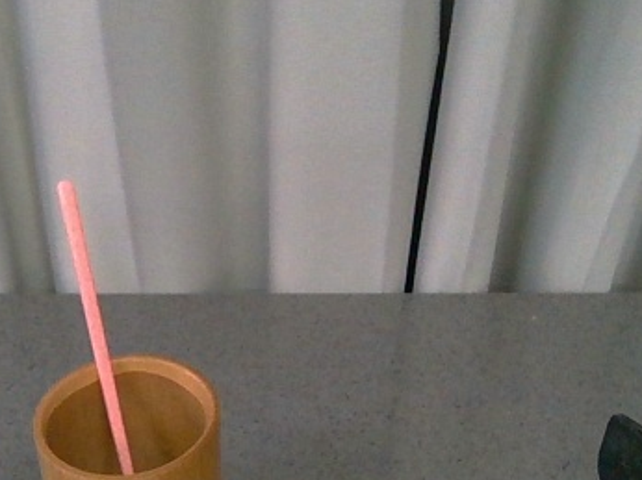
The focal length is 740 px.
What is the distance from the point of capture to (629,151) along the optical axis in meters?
0.603

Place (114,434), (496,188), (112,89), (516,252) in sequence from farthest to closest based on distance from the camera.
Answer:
(516,252) → (496,188) → (112,89) → (114,434)

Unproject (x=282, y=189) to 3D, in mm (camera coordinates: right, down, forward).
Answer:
(-32, -40, 602)

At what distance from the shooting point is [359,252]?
634 mm

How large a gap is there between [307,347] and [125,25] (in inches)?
10.78

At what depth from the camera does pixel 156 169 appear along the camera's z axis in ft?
1.888

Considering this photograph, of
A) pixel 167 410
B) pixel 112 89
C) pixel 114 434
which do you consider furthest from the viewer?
pixel 112 89

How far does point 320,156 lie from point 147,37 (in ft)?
0.524

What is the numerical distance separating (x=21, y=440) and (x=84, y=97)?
0.249 metres

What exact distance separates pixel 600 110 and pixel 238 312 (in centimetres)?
32.3

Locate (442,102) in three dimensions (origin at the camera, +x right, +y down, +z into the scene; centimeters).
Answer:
(9.2, -10.6, 59.3)

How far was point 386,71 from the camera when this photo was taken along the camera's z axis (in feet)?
1.819

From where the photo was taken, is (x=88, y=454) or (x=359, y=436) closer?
(x=88, y=454)

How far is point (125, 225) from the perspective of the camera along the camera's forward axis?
0.589m

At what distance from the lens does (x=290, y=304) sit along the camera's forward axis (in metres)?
0.625

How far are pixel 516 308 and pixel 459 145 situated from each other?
150mm

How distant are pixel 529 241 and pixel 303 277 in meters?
0.203

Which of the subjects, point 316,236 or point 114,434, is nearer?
point 114,434

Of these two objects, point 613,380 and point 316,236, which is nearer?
point 613,380

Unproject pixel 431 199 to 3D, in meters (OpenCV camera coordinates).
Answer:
(0.089, -0.033, 0.633)

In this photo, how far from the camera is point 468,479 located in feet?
1.519

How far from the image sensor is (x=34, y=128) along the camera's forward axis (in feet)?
1.888

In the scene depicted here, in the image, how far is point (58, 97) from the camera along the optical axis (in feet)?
1.764
